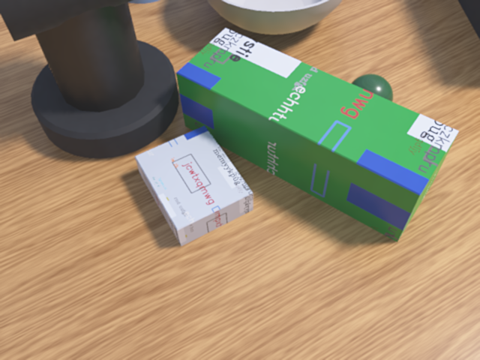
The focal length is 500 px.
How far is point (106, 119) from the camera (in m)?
0.44
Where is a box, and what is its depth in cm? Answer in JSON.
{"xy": [194, 184], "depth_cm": 41.0}
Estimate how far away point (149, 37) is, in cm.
56.0
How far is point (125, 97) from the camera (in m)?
0.45
